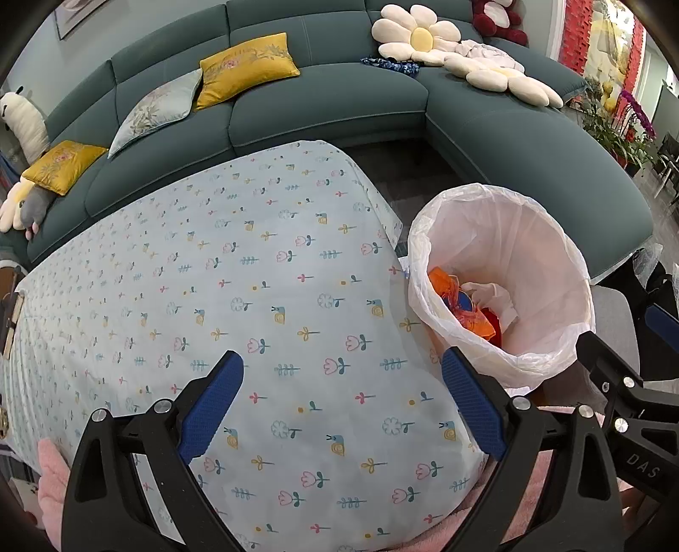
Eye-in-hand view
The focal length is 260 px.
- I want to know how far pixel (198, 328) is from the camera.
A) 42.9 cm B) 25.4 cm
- B
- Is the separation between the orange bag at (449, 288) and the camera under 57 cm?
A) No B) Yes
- B
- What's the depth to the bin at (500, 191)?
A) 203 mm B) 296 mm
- B
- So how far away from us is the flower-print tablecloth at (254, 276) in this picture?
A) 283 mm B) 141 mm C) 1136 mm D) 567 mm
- A
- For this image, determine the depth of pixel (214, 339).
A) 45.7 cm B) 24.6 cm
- B
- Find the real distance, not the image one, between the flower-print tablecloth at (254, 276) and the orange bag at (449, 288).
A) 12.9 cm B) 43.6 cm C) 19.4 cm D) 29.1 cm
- D
